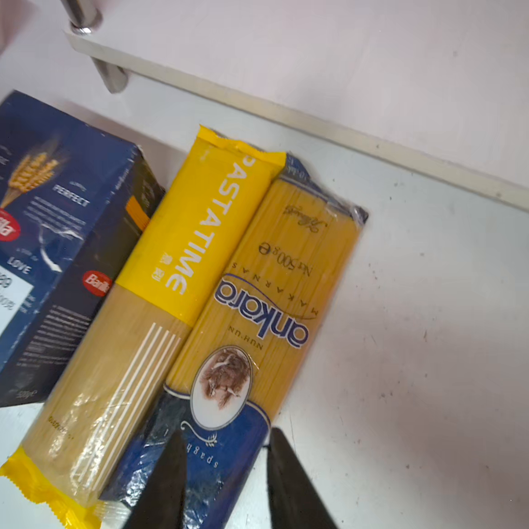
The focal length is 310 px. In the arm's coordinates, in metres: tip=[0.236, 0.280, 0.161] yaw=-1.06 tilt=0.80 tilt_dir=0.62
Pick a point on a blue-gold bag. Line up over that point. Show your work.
Blue-gold bag: pixel (255, 291)
Spot straight below the gripper: (239, 410)
Gap right in the image ≈ 0.014 m
Gap up in the image ≈ 0.078 m
Image right, in the arm's axes = (cos(yaw), sin(yaw)) = (cos(-1.06), sin(-1.06)) = (0.489, -0.872)
Image up, in the arm's axes = (-sin(yaw), cos(yaw)) = (0.872, 0.489)
Move = gap right · image right + gap up · image up = 0.014 · (0.489, -0.872) + 0.078 · (0.872, 0.489) = (0.075, 0.026) m
Target = tip + move = (0.236, 0.280) + (0.075, 0.026) = (0.311, 0.306) m
Length of the move = √(0.075² + 0.026²) = 0.079 m
Lined up before the move (within 0.02 m)? 0.079 ≥ 0.02, so no
